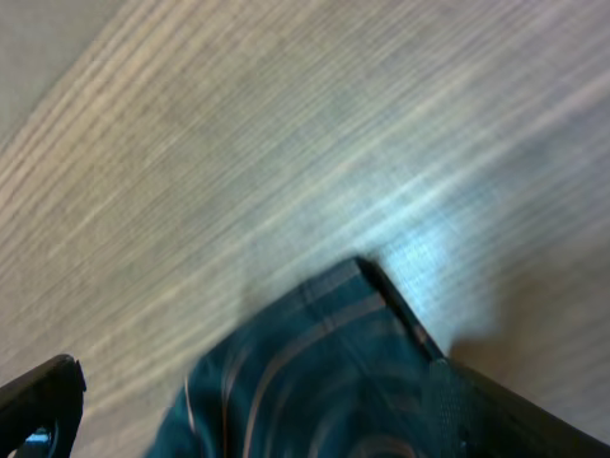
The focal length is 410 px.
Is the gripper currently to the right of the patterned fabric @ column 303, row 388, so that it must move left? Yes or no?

No

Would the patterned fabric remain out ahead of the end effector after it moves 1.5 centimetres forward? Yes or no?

Yes

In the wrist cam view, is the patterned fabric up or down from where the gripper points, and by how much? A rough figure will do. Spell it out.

Down by four centimetres

